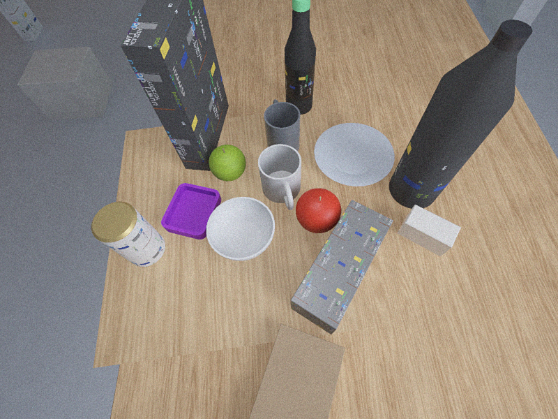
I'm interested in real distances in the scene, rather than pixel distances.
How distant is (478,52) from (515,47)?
38mm

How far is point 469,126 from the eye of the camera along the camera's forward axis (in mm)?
380

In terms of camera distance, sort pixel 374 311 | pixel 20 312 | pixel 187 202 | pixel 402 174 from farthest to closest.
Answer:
pixel 20 312
pixel 187 202
pixel 402 174
pixel 374 311

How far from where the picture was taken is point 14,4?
190.7 centimetres

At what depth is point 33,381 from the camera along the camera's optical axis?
1.108 metres

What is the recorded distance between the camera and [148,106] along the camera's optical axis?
5.685 ft

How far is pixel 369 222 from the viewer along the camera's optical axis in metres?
0.489

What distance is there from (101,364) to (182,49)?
1.597ft

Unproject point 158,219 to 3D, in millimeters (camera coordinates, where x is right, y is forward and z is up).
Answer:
(-227, 581, -19)

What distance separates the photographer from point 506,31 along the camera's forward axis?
1.027ft

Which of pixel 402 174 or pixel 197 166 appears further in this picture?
pixel 197 166

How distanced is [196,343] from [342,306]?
0.232 m

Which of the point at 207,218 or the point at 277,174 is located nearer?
the point at 207,218

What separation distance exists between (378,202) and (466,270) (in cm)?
18.3

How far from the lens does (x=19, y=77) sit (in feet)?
6.217

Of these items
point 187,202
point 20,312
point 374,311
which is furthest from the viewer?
point 20,312

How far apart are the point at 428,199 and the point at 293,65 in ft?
1.142

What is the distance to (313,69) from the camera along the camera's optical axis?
603 mm

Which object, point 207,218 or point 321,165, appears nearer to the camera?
point 207,218

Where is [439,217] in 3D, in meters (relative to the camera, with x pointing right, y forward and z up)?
(0.264, 0.509, -0.013)

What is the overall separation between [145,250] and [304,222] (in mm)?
260

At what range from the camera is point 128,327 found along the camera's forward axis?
492 millimetres

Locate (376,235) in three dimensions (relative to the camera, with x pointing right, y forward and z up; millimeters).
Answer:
(152, 478, -41)
